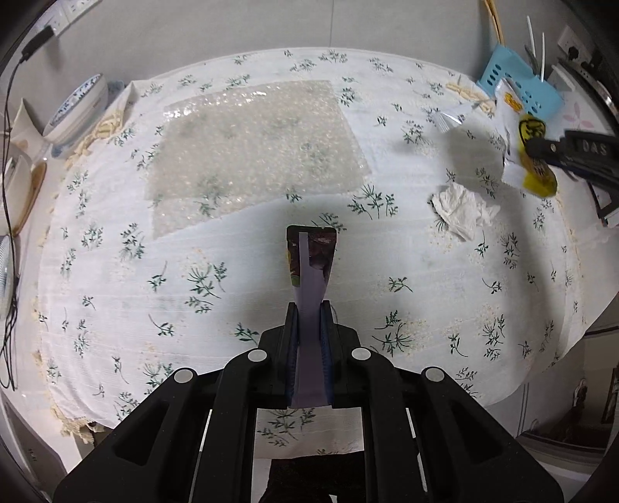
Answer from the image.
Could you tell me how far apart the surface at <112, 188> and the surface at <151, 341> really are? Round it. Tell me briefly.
Roughly 20 cm in a straight line.
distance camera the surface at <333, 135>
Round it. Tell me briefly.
23 cm from the camera.
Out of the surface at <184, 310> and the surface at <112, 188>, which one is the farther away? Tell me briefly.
Looks like the surface at <112, 188>.
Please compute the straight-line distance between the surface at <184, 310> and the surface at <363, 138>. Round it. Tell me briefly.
About 25 cm.
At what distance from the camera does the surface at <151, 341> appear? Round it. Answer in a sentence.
The depth is 17 cm.
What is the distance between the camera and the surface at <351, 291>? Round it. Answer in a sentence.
I'd say 19 cm.
